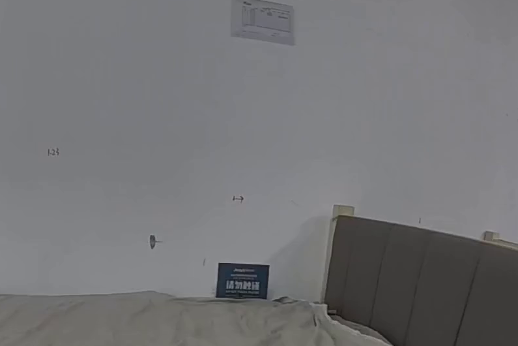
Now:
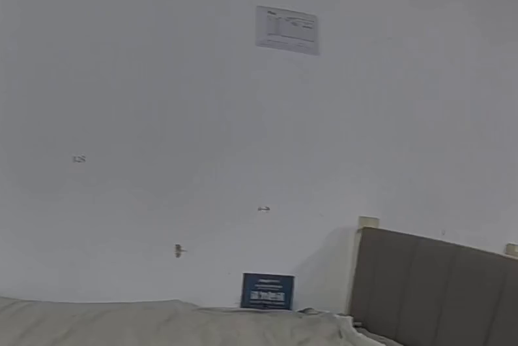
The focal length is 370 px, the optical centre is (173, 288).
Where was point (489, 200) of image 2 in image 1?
[466, 189]
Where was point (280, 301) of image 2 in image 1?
[255, 290]
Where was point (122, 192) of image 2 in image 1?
[95, 184]
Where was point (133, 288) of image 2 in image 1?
[108, 279]
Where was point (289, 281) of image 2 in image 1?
[264, 270]
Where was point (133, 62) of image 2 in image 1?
[106, 54]
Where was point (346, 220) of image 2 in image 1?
[322, 209]
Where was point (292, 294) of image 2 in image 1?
[267, 283]
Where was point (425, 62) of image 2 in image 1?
[400, 51]
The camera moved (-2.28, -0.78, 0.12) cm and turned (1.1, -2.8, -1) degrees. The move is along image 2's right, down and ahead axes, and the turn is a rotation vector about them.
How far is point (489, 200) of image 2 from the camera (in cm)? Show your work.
Same point in image 1: (466, 189)
Lens distortion: too large to triangulate
Depth by eye ≈ 112.2 cm
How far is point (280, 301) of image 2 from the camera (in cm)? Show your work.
Same point in image 1: (255, 290)
Lens distortion: small
With the camera's turn undone = (255, 290) rotated by (-1.1, 2.8, 1) degrees = (274, 299)
Parallax in x = 274 − 280 = -6 px, too small to triangulate
Depth by eye ≈ 123.1 cm
